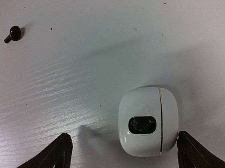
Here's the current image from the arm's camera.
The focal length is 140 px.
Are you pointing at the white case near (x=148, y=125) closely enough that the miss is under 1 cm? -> no
